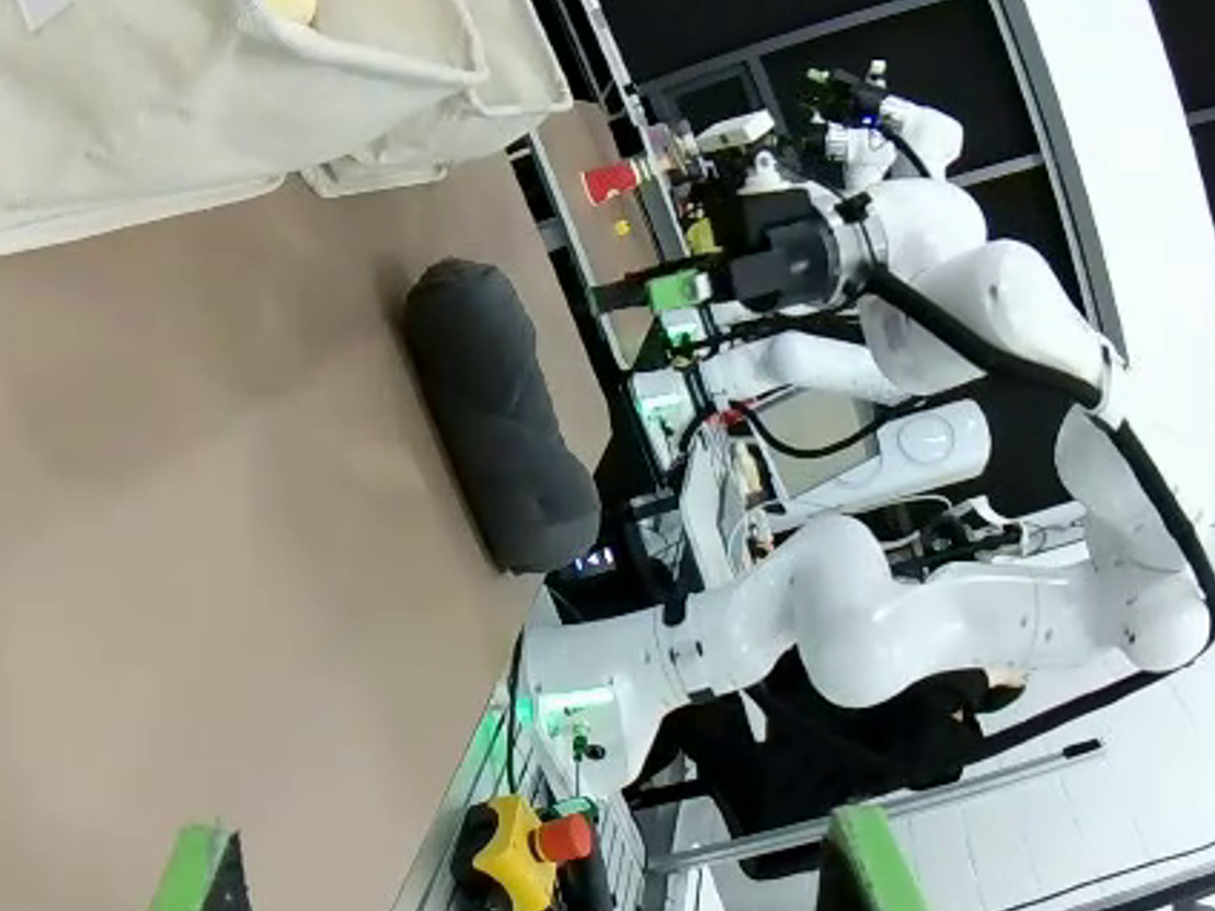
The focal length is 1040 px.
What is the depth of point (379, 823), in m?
0.46
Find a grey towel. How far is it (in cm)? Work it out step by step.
Pixel: (497, 411)
Endpoints: (438, 262), (557, 569)
Size in the image = √((557 - 438)² + (569 - 262)²) = 329 px
True size ≈ 21.2 cm
Depth = focal length · true size / size in the image = 1040 · 21.2 / 329 = 67.0 cm
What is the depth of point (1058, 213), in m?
4.16
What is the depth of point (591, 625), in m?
1.10
